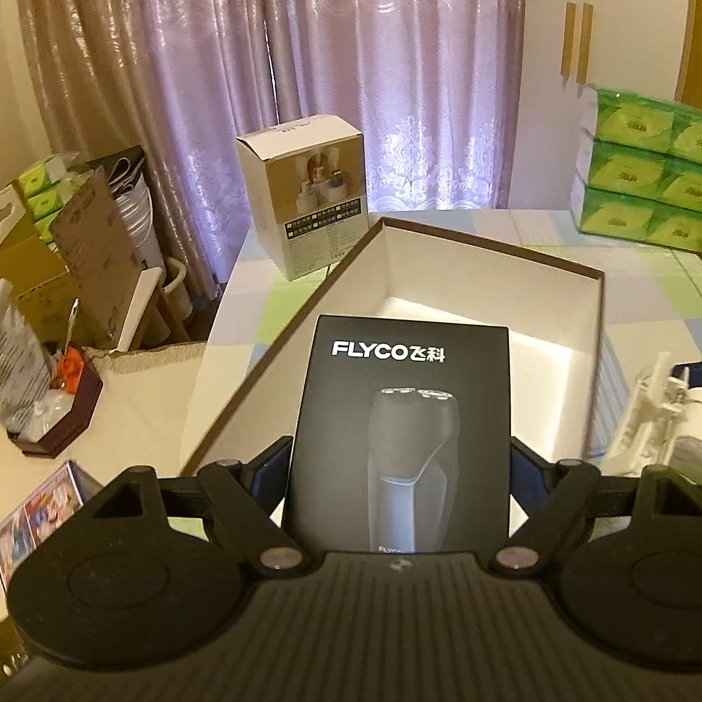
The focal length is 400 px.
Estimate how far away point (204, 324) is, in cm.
156.1
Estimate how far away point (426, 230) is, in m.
0.423
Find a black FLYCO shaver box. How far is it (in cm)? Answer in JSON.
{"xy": [402, 449], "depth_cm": 13.2}
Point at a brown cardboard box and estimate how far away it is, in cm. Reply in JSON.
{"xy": [95, 269], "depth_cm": 84.8}
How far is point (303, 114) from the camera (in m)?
1.216
